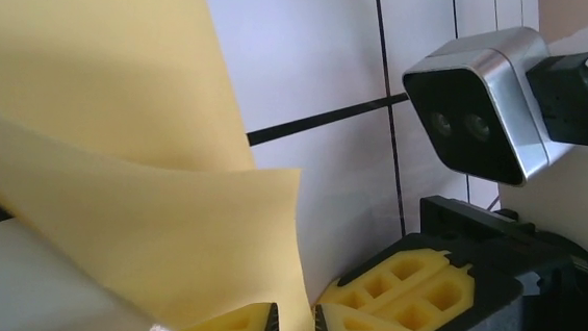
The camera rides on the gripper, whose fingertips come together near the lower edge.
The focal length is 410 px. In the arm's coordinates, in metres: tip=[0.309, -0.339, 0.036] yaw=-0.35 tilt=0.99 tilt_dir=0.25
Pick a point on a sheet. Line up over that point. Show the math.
Sheet: pixel (97, 76)
Spot straight below the gripper: (225, 302)
Offset right in the picture ≈ -0.034 m
Offset up in the picture ≈ 0.053 m
Picture right, in the arm's axes = (cos(yaw), sin(yaw)) = (cos(-0.35), sin(-0.35)) = (0.939, -0.343)
Picture up, in the arm's axes = (-sin(yaw), cos(yaw)) = (0.343, 0.939)
Move = offset right · picture right + offset up · picture up = -0.034 · (0.939, -0.343) + 0.053 · (0.343, 0.939) = (-0.014, 0.061) m
Target = tip + move = (0.309, -0.339) + (-0.014, 0.061) = (0.295, -0.278) m
Length of the move = √((-0.014)² + 0.061²) = 0.063 m
Already lined up (within 0.02 m)? 0.063 ≥ 0.02, so no
